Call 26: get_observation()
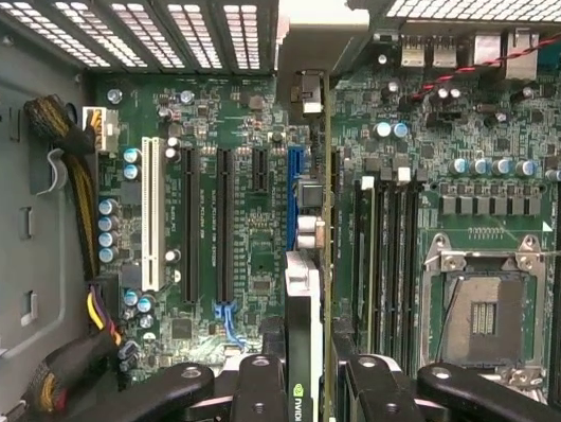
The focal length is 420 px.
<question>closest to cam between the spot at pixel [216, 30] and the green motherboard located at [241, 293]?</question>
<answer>spot at pixel [216, 30]</answer>
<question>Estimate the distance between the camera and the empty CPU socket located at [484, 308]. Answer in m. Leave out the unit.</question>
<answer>0.253</answer>
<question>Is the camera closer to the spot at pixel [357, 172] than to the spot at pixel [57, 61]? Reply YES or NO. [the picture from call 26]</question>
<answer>NO</answer>
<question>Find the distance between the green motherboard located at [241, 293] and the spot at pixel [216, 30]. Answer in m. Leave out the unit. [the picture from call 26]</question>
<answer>0.146</answer>
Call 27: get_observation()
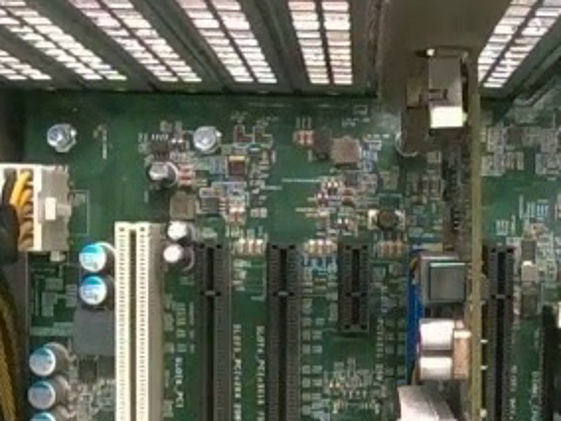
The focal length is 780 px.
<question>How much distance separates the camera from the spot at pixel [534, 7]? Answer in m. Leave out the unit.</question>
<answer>0.146</answer>
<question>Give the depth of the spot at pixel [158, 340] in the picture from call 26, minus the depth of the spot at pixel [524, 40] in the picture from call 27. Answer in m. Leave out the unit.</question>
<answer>0.082</answer>
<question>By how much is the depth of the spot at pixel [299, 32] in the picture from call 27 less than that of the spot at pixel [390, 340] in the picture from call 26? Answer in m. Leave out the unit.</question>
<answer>0.080</answer>
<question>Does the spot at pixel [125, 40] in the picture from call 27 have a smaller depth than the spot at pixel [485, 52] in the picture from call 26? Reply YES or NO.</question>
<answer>YES</answer>
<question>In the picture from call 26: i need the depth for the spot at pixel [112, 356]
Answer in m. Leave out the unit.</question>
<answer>0.234</answer>
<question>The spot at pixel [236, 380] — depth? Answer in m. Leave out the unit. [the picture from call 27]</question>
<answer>0.228</answer>
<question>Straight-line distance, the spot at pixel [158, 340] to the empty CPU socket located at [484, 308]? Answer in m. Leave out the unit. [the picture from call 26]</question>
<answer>0.198</answer>
